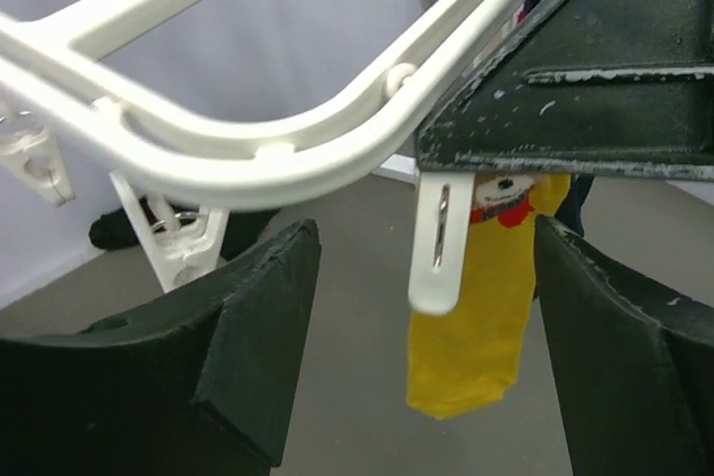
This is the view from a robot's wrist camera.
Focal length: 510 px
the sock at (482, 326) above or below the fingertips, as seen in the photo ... Below
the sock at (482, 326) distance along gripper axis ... 4.4 cm
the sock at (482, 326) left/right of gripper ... Right
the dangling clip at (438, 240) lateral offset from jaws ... Right: 0.4 cm
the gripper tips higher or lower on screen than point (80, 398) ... Higher
